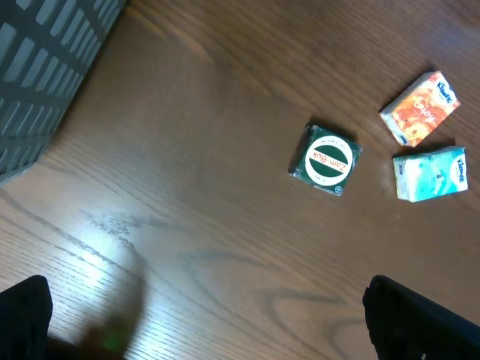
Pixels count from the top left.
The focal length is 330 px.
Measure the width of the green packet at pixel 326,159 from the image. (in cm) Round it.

about 6 cm

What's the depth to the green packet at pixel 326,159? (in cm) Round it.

about 36 cm

